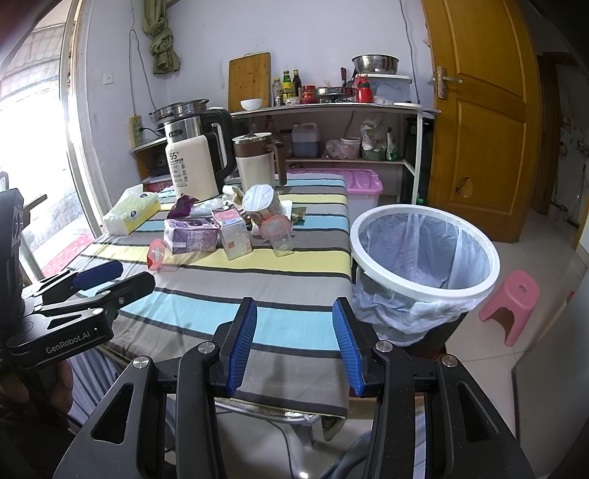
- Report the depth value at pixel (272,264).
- 11.3 in.
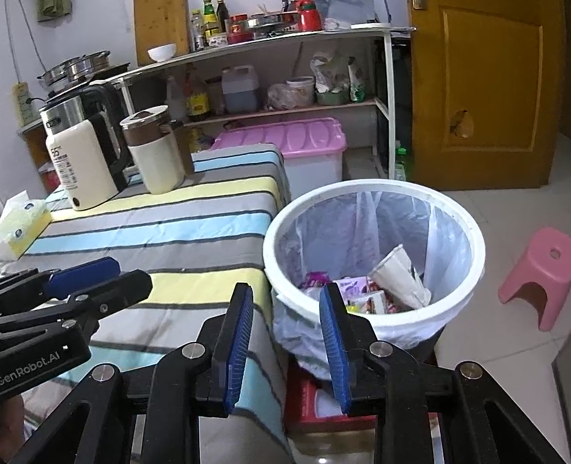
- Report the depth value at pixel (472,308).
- 30.1 in.
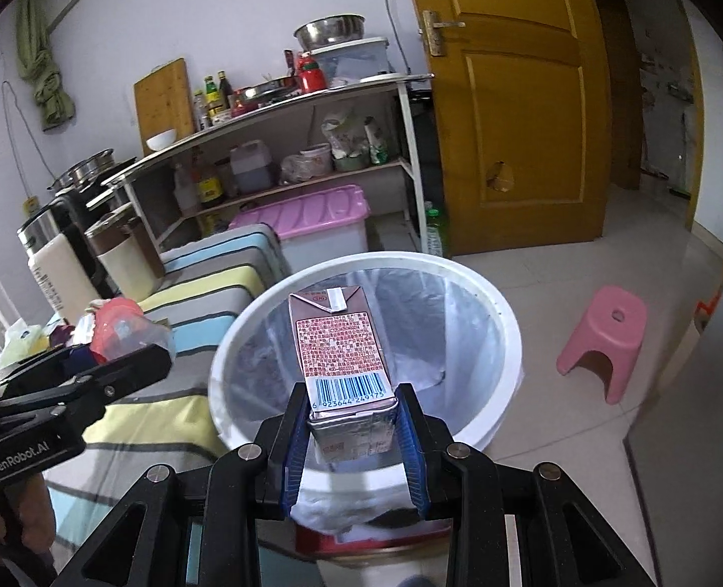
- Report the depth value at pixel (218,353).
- 9.5 in.
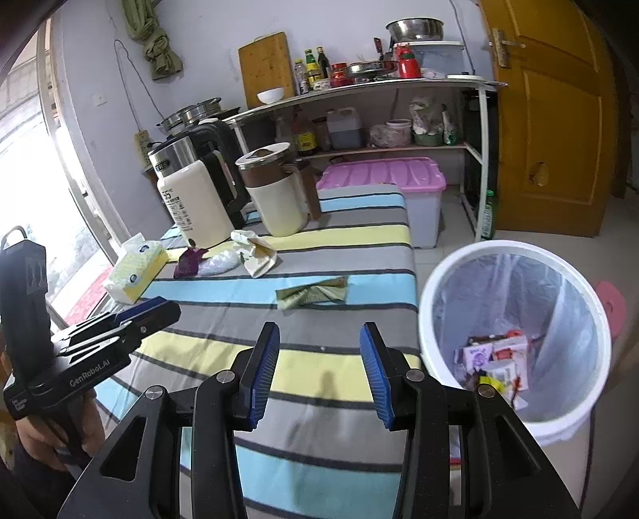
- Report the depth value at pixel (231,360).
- 9.2 in.
